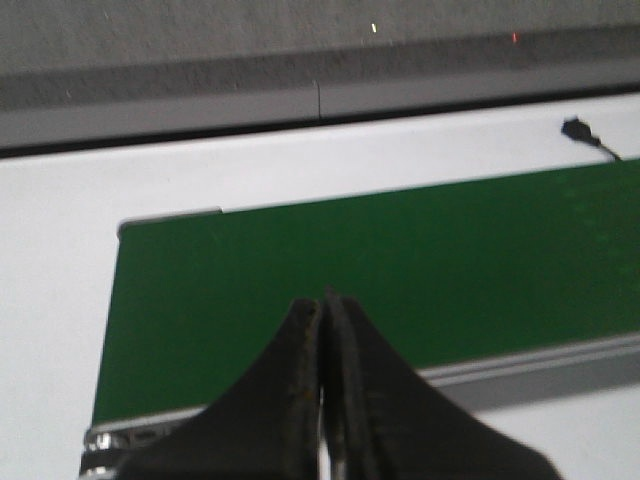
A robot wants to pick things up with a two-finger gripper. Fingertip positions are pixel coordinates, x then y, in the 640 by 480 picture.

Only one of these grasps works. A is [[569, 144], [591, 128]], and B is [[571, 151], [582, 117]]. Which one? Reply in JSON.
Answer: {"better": "A", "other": "blocked"}

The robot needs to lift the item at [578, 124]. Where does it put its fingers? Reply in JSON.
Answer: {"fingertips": [[546, 136], [607, 132]]}

